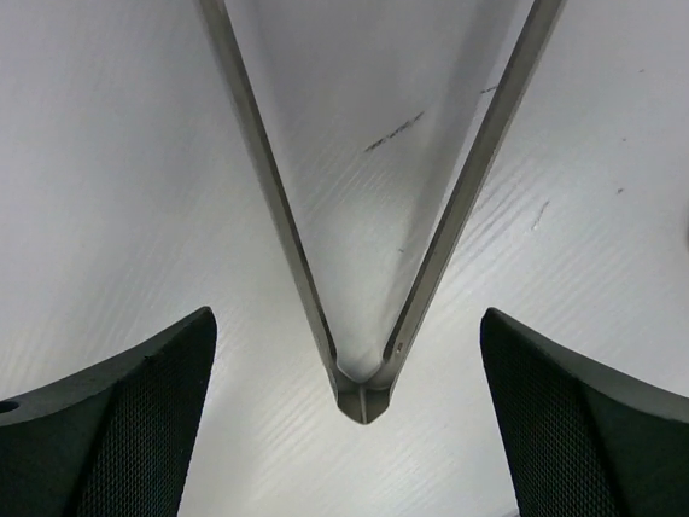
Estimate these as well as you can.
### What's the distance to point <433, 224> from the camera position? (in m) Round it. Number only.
0.18

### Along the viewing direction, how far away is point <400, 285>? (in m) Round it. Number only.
0.20

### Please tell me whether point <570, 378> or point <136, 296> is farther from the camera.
point <136, 296>

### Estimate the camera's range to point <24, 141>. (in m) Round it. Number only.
0.17

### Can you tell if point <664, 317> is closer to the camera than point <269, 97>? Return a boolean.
false

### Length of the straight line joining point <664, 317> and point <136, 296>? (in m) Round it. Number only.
0.23

